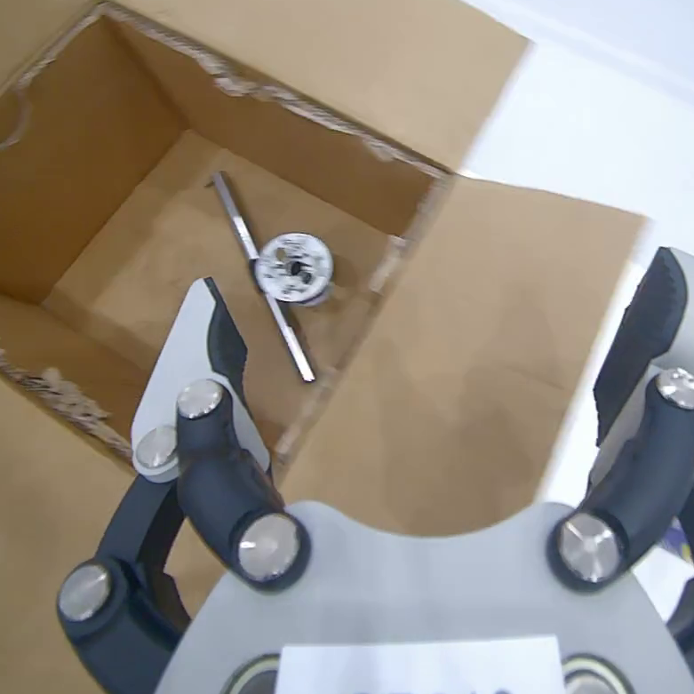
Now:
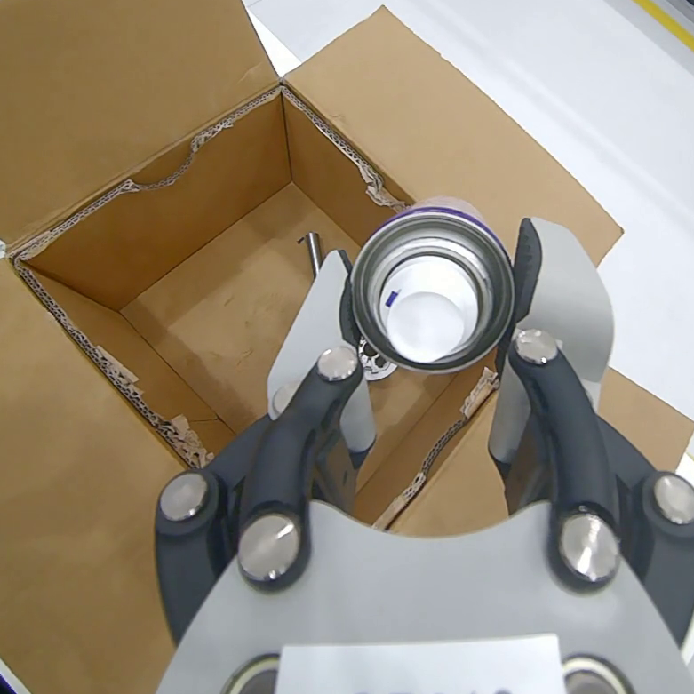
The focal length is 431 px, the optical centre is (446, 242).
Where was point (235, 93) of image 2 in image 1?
[45, 23]
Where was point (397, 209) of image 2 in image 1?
[258, 94]
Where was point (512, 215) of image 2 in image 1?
[390, 58]
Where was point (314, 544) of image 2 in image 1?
on the gripper
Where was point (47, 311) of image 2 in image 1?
out of view
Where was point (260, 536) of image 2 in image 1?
on the gripper
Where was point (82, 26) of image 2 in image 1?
out of view
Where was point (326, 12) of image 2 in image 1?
out of view
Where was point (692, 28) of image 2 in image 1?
out of view
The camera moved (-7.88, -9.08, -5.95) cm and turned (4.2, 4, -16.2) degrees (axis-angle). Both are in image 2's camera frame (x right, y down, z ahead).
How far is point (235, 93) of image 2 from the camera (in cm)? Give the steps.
In image 1: (45, 23)
Lens distortion: too large to triangulate
Depth: about 33.4 cm
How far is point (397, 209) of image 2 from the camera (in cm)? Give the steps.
In image 1: (258, 94)
Lens distortion: small
Without the rotation = (258, 94) rotated by (-4.2, -4, 16.2) degrees = (272, 74)
Shift in y = 74 - 209 = -135 px
Pixels from centre = 74 - 242 = -168 px
Depth = (focal length * move down - pixels from centre * move ahead) / shift = (431 * (-9.08) - (-168) * (-5.95)) / (-135) = (-3913.48 - 999.6) / (-135) = -4913.08 / (-135) = 36.4 cm
